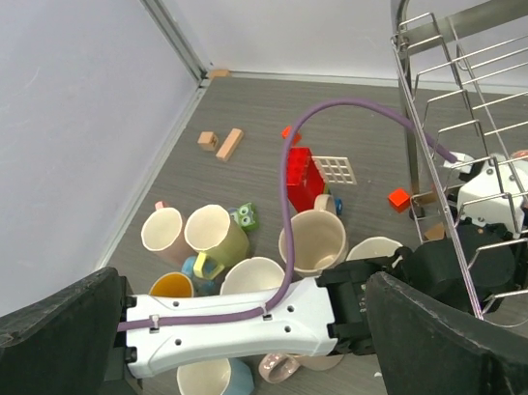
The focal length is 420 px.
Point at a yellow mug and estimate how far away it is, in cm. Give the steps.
Pixel: (174, 284)
Opposite edges: (153, 284), (191, 284)
Size in the image = 191 - 153 = 38 px
Actual size ≈ 6.1 cm
Depth = focal length * actual size / size in the image = 420 * 6.1 / 38 = 67.4 cm
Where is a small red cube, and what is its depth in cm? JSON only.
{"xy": [398, 197], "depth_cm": 66.7}
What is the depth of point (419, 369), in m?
0.10
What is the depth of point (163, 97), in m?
1.03
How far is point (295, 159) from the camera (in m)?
0.61
